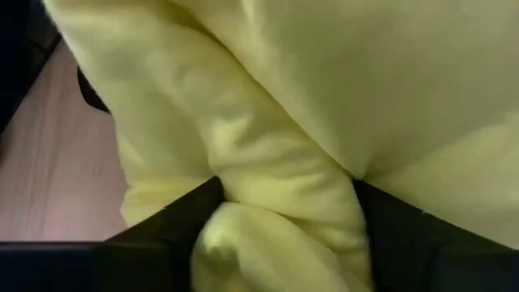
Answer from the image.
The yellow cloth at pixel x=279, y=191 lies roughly 2.8 centimetres from the fingertips.
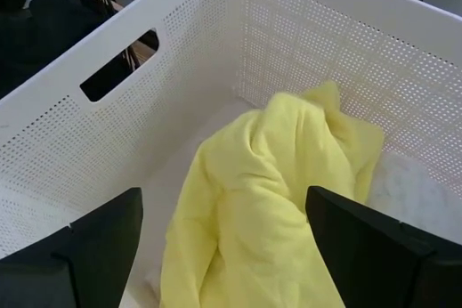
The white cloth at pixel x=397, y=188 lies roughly 19.9 centimetres from the fingertips.
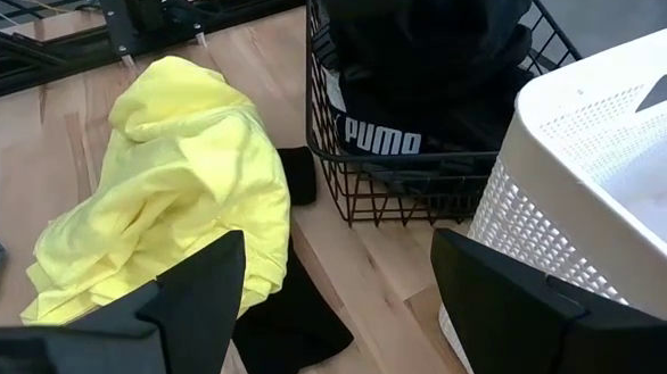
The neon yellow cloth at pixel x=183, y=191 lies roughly 19.9 centimetres from the fingertips.
